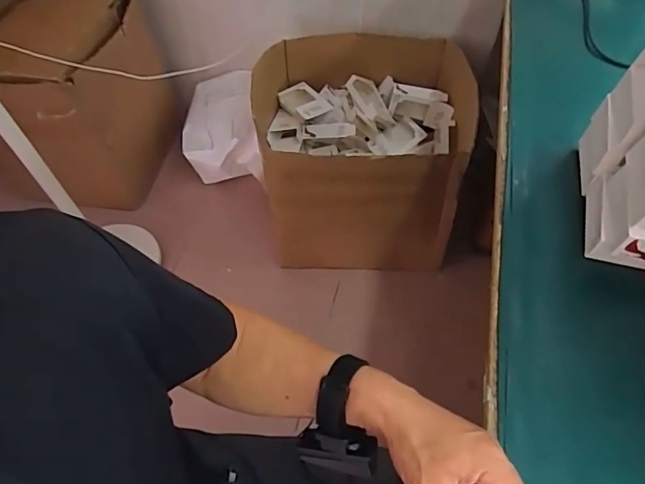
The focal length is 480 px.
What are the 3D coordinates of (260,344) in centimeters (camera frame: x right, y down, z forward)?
(-5.6, 9.2, 43.4)

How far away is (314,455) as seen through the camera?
17.04 inches

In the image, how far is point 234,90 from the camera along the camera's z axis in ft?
5.351

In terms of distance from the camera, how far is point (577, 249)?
57.2 centimetres

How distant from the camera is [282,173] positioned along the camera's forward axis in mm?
1190

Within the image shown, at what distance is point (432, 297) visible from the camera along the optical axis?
1403mm

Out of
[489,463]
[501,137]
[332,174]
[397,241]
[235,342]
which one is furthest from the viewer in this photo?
[397,241]

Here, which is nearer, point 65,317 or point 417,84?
point 65,317

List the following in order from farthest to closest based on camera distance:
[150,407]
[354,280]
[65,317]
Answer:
[354,280] > [150,407] > [65,317]

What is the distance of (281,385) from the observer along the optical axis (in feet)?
1.425

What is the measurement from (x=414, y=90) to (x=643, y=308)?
103.4cm

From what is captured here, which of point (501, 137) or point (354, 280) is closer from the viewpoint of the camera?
point (501, 137)

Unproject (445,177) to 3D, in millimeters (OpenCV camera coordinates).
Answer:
(283, -149, 1117)

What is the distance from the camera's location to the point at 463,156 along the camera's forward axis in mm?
1084

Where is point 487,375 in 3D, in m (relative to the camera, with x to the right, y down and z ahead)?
(0.160, 0.130, 0.470)

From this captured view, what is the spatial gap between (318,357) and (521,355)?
215mm

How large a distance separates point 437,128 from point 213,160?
72.2cm

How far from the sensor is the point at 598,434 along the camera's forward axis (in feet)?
1.452

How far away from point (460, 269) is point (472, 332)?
18.0 cm

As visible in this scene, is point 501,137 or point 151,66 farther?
point 151,66

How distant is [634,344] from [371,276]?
97.4 cm

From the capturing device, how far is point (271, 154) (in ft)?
3.871

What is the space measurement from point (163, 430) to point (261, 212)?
1240mm
